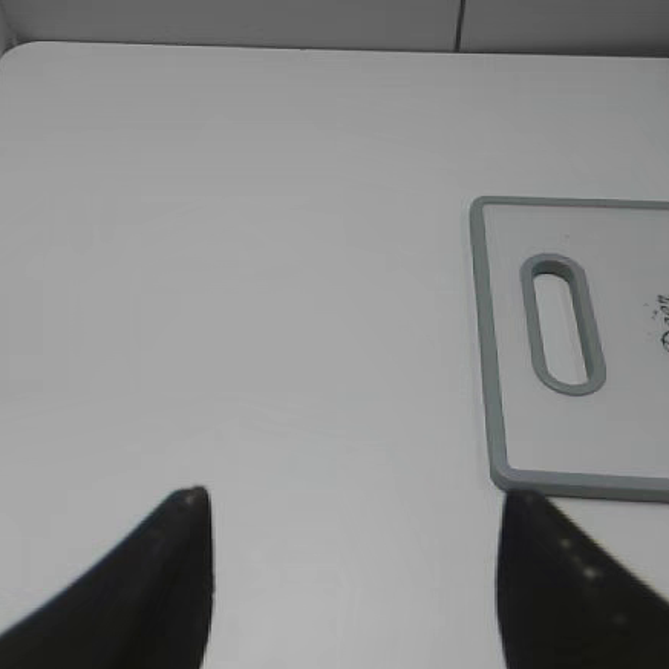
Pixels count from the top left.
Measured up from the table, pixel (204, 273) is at 0.000 metres.
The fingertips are 0.226 metres off the table.
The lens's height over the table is 0.339 metres.
